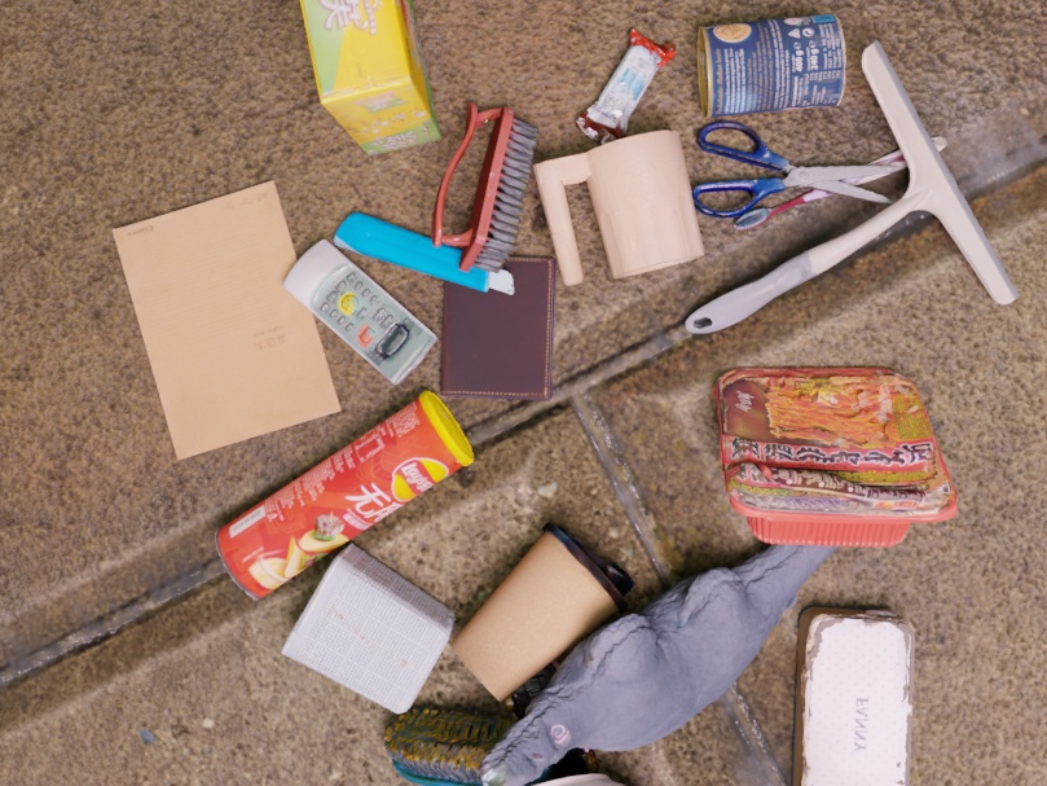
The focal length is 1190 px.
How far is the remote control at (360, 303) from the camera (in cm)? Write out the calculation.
Edges: (299, 258), (419, 364)
Actual span across the line of sight ≈ 13.7 cm
Span in pixels = √((419 - 299)² + (364 - 258)²) = 160 px
Depth = focal length · actual span / span in pixels = 1190 · 13.7 / 160 = 101.9 cm
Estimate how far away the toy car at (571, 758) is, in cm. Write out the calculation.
Edges: (546, 665), (576, 775)
Actual span across the line of sight ≈ 9.4 cm
Span in pixels = √((576 - 546)² + (775 - 665)²) = 114 px
Depth = focal length · actual span / span in pixels = 1190 · 9.4 / 114 = 98.1 cm
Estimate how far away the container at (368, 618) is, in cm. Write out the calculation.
Edges: (312, 596), (434, 666)
Actual span across the line of sight ≈ 11.5 cm
Span in pixels = √((434 - 312)² + (666 - 596)²) = 141 px
Depth = focal length · actual span / span in pixels = 1190 · 11.5 / 141 = 97.1 cm
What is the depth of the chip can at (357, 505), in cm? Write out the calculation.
Edges: (229, 573), (457, 420)
Actual span across the line of sight ≈ 22.7 cm
Span in pixels = √((457 - 229)² + (573 - 420)²) = 275 px
Depth = focal length · actual span / span in pixels = 1190 · 22.7 / 275 = 98.2 cm
